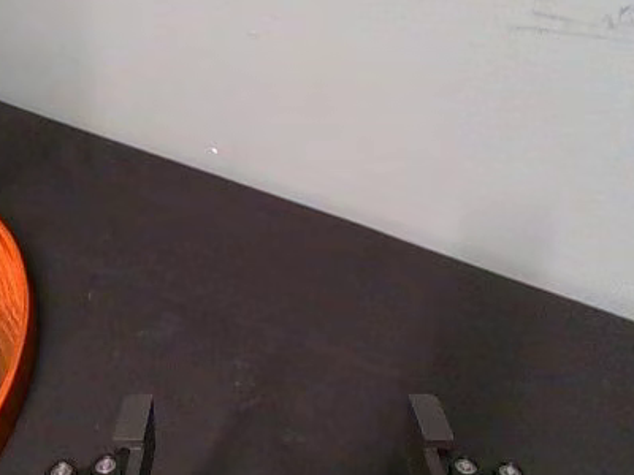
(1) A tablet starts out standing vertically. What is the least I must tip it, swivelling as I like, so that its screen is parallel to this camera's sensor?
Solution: About 39 deg.
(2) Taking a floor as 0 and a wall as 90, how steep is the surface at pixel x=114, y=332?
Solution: About 0 deg.
